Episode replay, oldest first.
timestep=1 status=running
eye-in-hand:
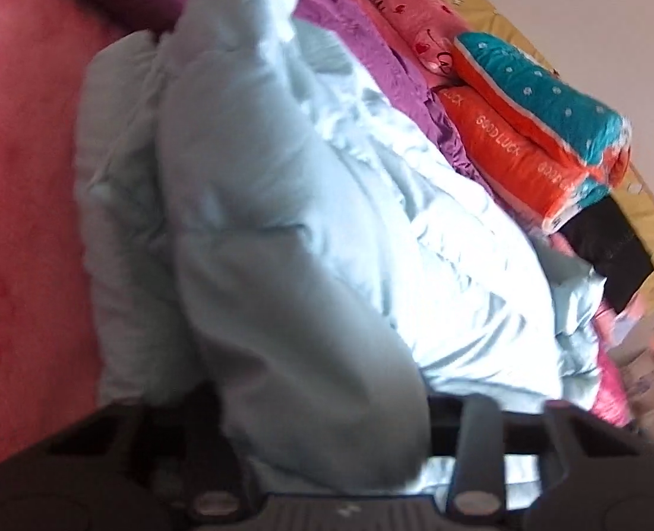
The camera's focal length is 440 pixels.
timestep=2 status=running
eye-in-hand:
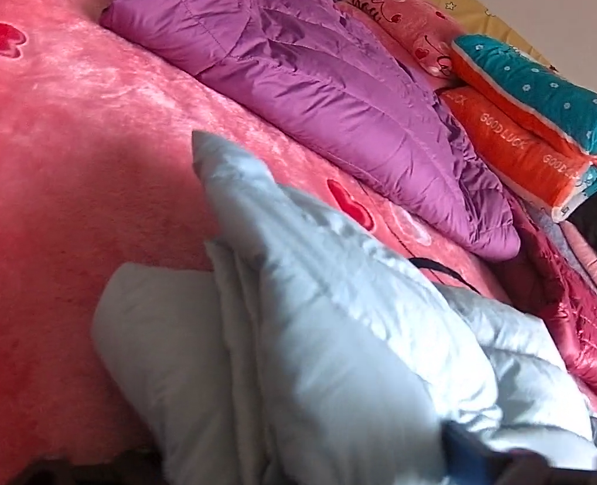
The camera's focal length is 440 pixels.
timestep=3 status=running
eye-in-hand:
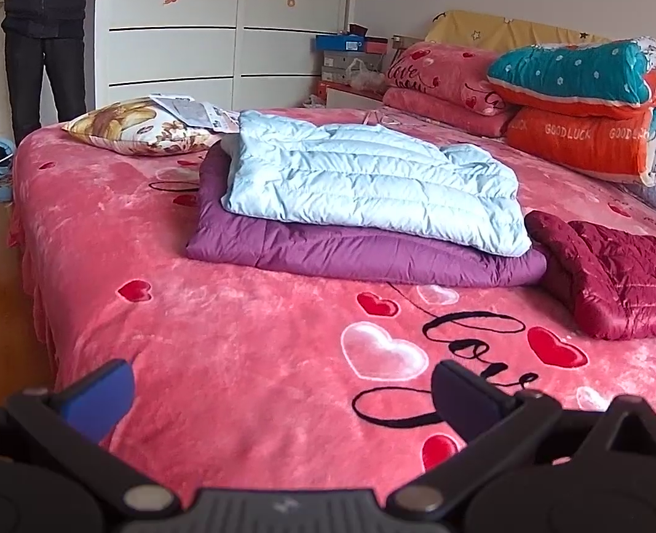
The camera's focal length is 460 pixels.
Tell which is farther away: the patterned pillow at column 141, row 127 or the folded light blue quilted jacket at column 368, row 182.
patterned pillow
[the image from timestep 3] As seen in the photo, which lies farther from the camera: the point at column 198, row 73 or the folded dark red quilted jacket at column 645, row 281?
point at column 198, row 73
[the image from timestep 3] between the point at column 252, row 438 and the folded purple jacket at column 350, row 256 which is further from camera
folded purple jacket at column 350, row 256
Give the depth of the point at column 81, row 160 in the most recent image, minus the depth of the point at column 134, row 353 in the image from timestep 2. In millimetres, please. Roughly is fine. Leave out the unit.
690
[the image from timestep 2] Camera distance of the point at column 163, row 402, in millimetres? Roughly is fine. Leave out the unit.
101
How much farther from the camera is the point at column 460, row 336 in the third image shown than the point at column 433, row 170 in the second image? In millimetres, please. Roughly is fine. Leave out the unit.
101
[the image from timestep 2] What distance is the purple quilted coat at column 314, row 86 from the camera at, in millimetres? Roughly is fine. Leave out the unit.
332
